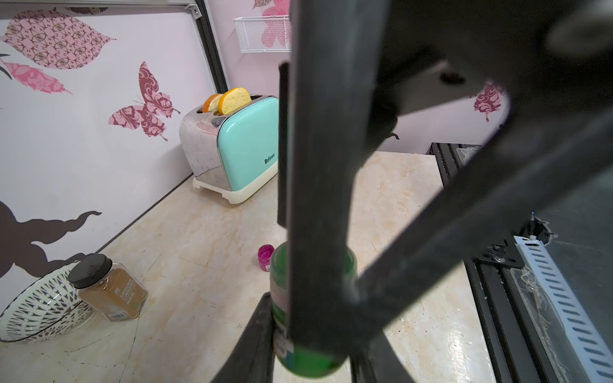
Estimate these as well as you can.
To keep a napkin apart from the lid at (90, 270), which side of the photo, left or right, should it be placed on? -> right
Considering only the lid and the green jar at (309, 363), is the green jar at (309, 363) in the foreground or the background? -> the foreground
If something moved straight from the lens to each object at the same pace, which trip, to the green jar at (309, 363) or the lid, would be quicker? -> the green jar
Which way, right or left, is the correct direction to pan the camera to centre the paint jar at (105, 283)? -> left
If the photo were rotated 180 degrees, which side would the paint jar at (105, 283) end up on, left or right? -> right
Does nudging the green jar at (309, 363) toward the left edge of the picture mean closing in on the lid sideways? -> yes
